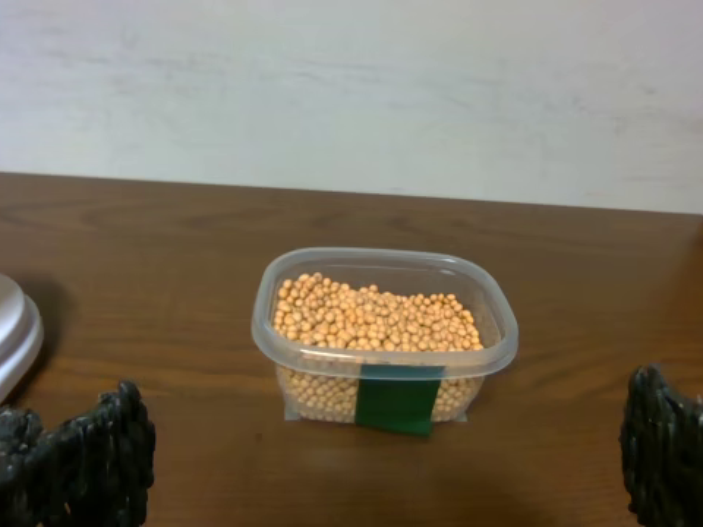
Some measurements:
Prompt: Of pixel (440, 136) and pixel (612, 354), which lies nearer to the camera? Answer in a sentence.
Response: Comparing how far pixel (440, 136) and pixel (612, 354) are from the camera, the nearer is pixel (612, 354).

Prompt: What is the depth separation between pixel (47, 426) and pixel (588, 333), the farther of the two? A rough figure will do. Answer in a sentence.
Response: Pixel (588, 333) sits deeper in the scene than pixel (47, 426), by 119 mm.

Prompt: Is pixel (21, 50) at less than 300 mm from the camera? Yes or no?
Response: no

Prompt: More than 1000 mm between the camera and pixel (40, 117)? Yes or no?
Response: no

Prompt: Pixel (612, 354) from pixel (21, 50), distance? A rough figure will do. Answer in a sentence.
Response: The 3D distance between pixel (612, 354) and pixel (21, 50) comes to 665 mm.

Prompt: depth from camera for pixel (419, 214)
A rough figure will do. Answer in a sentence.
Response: Measured from the camera, pixel (419, 214) is 592 mm away.

